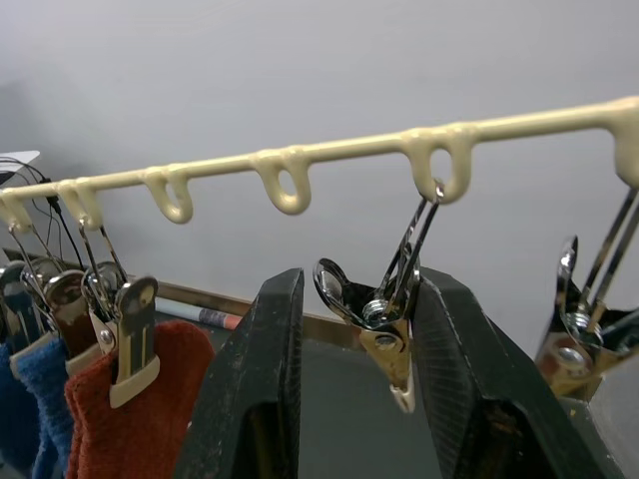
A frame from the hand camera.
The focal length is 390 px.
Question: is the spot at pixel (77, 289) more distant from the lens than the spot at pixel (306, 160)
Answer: Yes.

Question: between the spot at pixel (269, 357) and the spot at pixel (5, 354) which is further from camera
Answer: The spot at pixel (5, 354).

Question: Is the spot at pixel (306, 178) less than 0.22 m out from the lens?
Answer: Yes.

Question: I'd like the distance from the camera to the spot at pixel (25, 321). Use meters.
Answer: 0.142 m.

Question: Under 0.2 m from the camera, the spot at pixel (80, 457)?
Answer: Yes.

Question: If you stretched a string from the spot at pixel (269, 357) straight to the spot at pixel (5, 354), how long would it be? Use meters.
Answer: 0.144 m.

